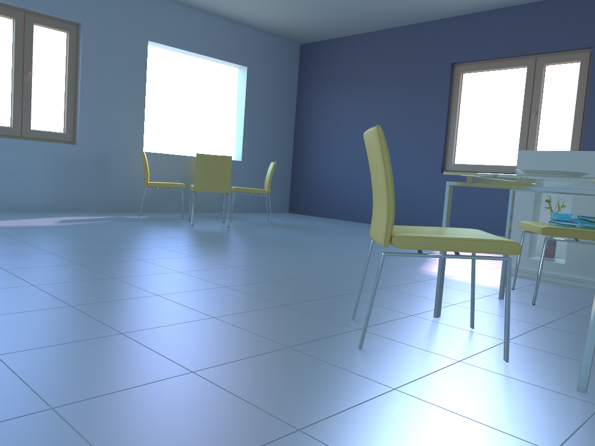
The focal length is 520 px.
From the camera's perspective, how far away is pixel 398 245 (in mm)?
1579

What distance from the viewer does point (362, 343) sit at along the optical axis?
160 cm

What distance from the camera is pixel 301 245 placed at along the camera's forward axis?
4051 millimetres

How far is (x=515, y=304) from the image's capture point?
2463 mm

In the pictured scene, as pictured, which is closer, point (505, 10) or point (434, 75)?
point (505, 10)

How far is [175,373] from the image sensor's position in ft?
4.36

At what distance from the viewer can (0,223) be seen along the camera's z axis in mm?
4084

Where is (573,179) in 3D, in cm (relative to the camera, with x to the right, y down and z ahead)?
(91, -14, 169)

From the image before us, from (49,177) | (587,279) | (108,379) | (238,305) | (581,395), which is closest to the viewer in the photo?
(108,379)

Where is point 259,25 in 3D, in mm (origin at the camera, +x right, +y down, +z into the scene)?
(-501, -2607, 6789)

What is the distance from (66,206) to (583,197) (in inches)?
188

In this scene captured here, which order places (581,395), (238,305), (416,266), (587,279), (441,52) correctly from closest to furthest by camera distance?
(581,395) < (238,305) < (587,279) < (416,266) < (441,52)

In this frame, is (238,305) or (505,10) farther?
(505,10)

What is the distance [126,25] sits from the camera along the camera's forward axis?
18.7ft

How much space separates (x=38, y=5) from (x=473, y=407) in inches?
215

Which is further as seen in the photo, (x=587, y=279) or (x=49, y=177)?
(x=49, y=177)

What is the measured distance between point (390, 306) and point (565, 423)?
1.07 metres

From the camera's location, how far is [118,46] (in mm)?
5663

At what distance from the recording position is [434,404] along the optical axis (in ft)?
4.10

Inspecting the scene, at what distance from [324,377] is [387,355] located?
297mm

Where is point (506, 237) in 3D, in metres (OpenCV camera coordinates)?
(1.02, 0.07, 2.51)

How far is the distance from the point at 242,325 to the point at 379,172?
27.8 inches

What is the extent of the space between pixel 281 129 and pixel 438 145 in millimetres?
2438
